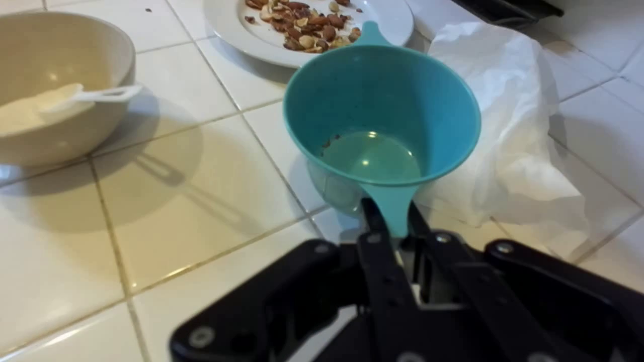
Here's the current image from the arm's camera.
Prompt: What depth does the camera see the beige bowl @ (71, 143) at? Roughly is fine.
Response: about 8 inches

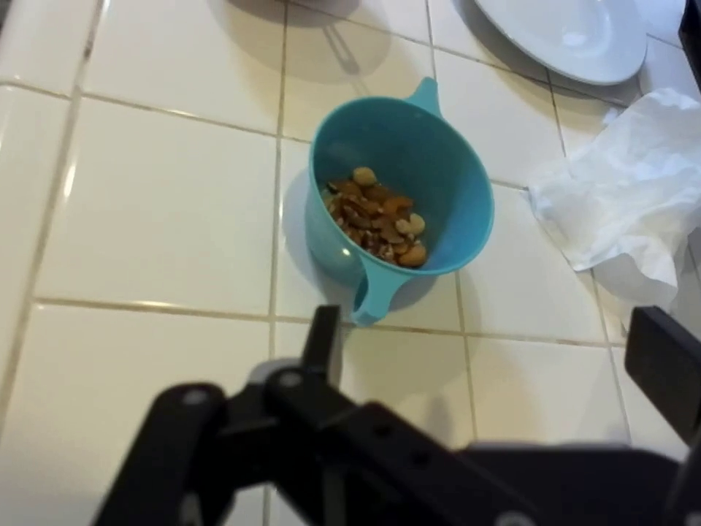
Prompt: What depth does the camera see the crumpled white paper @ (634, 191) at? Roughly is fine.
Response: about 14 inches

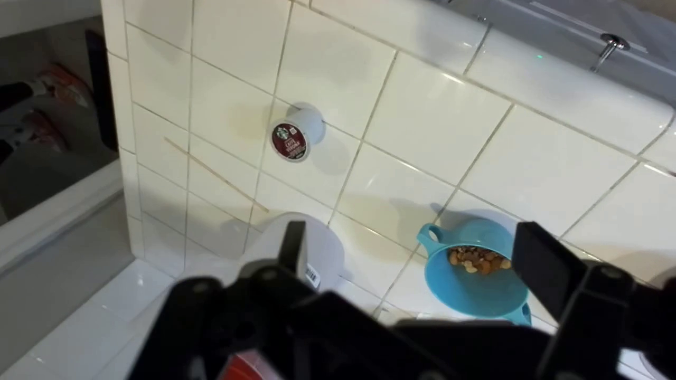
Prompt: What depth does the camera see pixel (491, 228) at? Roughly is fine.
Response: about 15 inches

